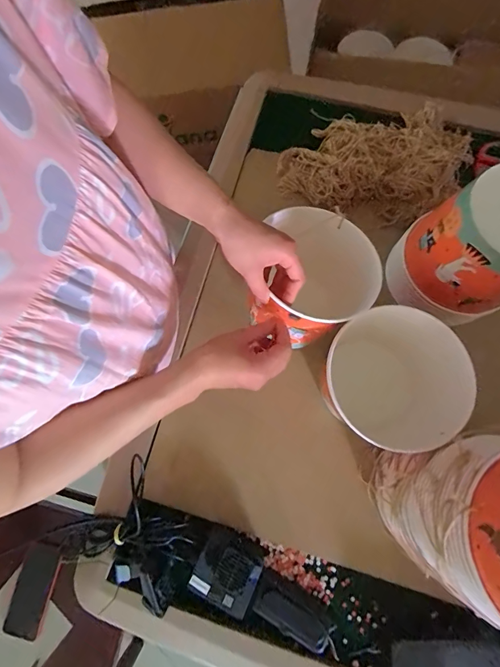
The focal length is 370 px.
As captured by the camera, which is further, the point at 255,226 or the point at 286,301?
the point at 286,301

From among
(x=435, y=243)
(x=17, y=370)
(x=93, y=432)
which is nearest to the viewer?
(x=17, y=370)

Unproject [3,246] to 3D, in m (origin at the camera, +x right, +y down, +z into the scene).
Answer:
(-0.154, -0.055, 0.217)

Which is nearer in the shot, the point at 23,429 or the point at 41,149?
the point at 41,149

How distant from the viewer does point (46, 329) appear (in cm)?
26.5

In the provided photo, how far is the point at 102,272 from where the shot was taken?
0.974 ft

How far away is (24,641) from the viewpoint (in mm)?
792

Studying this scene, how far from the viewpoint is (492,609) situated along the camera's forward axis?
1.130 ft

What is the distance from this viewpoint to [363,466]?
0.540 meters

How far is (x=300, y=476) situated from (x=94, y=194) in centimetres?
45.9

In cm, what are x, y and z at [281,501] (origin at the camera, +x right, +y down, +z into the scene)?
(4.2, 23.2, 54.6)

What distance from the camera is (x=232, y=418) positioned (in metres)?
0.576

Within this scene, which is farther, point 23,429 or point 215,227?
point 215,227

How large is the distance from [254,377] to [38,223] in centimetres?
24.6

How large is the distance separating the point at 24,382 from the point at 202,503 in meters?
0.350

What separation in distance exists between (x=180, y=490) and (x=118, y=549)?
10.1cm

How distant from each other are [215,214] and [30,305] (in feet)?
0.648

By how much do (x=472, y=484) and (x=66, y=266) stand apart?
0.380 m

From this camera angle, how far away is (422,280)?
20.85 inches

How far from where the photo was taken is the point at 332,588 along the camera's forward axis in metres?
0.533

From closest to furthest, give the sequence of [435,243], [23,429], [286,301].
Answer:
[23,429] < [286,301] < [435,243]

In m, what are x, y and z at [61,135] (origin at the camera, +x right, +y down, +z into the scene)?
(-0.131, -0.138, 0.239)

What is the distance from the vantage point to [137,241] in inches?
13.40
